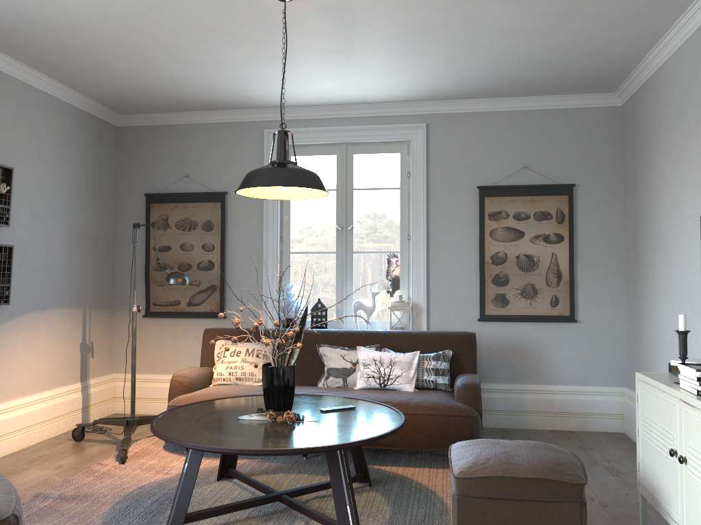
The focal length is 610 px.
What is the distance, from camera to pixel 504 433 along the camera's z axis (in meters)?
4.80

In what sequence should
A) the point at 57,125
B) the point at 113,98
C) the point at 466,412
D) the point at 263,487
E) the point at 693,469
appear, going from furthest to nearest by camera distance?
1. the point at 113,98
2. the point at 57,125
3. the point at 466,412
4. the point at 263,487
5. the point at 693,469

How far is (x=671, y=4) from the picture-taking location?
337 centimetres

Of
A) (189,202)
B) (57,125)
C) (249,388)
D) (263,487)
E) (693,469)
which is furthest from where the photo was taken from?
(189,202)

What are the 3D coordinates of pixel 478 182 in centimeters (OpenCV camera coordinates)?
(108, -64, 514)

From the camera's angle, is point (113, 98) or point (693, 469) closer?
point (693, 469)

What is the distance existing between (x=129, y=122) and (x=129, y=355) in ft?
7.10

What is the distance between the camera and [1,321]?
13.7ft

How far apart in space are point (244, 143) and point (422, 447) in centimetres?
312

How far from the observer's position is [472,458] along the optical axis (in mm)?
2633

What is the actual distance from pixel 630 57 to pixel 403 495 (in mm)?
3236

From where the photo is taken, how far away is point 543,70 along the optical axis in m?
4.40

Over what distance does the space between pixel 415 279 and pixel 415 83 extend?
1.61 metres

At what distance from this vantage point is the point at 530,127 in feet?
16.7

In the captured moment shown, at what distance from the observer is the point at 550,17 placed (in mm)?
3533

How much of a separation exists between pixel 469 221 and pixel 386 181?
80 centimetres

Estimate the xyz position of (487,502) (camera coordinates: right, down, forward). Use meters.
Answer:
(0.57, 1.01, 2.50)

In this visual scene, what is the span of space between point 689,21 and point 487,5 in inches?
47.4

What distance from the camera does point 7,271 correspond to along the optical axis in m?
4.19

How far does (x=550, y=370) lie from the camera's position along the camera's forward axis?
4989mm

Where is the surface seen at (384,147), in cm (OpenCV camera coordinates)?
(30, -97, 532)

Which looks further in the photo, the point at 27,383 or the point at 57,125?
the point at 57,125

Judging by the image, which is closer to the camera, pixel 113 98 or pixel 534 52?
pixel 534 52
